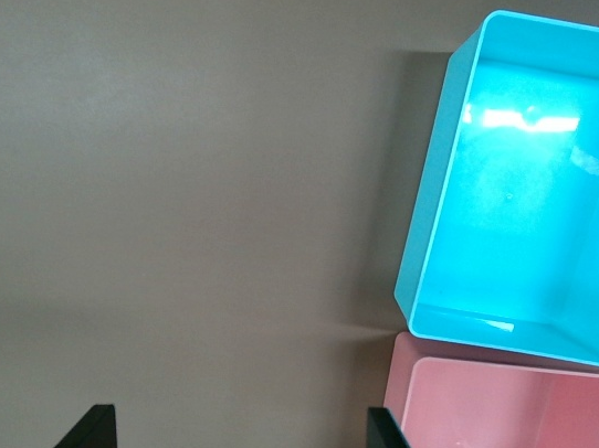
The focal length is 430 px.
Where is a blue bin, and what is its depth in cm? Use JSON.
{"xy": [431, 215], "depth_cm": 44.4}
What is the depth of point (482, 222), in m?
0.529
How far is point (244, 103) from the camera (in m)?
0.500
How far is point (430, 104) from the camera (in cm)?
49.8
